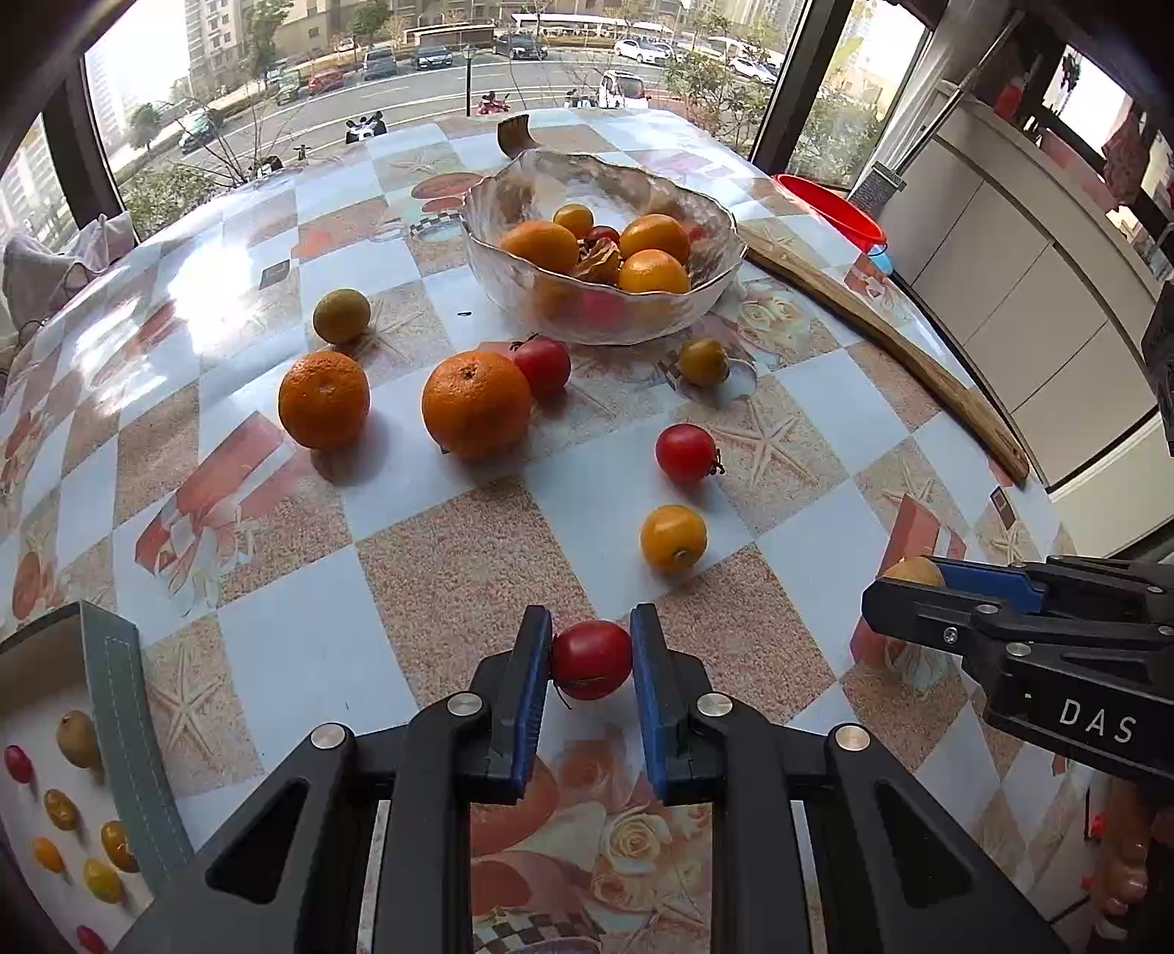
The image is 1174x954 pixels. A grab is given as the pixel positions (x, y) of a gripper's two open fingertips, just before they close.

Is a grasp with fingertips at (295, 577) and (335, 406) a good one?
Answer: No

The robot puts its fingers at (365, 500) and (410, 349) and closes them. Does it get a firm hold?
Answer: No

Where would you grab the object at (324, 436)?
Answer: [[274, 459], [395, 376]]

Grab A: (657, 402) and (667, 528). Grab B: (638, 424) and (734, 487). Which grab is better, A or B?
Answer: B

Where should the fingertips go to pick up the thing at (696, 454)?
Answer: [[630, 432], [732, 495]]

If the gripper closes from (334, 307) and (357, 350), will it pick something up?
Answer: Yes

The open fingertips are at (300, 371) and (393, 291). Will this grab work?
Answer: Yes

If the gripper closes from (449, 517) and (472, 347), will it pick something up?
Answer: No

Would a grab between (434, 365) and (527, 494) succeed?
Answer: Yes

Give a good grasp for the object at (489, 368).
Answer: [[410, 446], [541, 395]]

